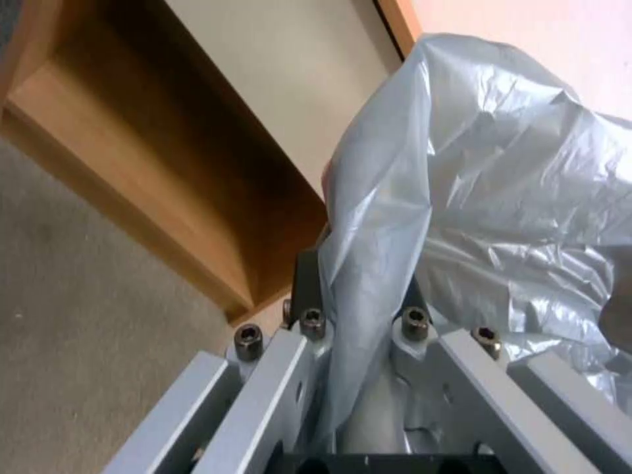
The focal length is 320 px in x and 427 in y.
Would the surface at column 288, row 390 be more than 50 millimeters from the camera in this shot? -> Yes.
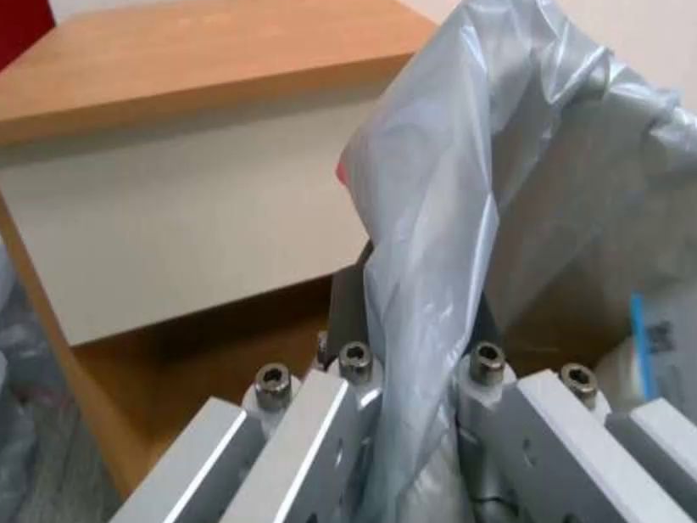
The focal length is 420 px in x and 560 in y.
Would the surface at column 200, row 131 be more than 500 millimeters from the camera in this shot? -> No.
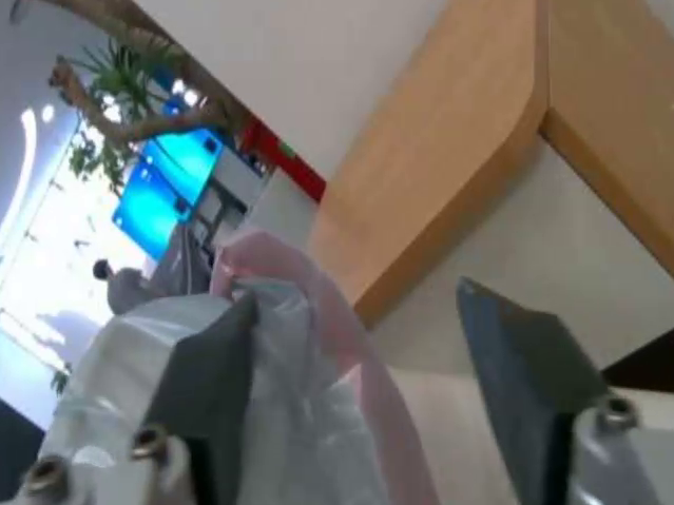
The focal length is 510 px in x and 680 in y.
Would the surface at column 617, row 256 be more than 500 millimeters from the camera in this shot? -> No.
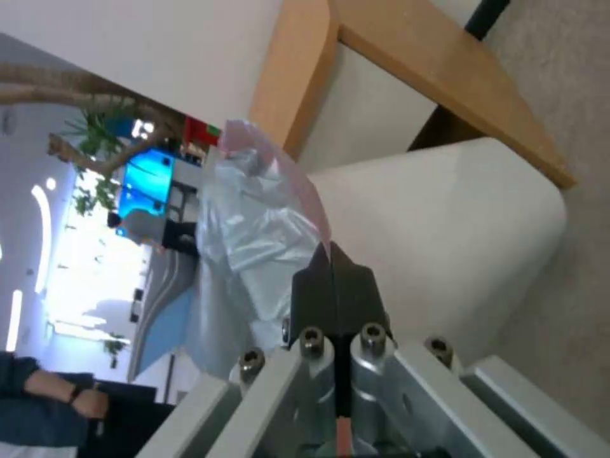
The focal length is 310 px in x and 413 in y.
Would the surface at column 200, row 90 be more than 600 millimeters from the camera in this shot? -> Yes.
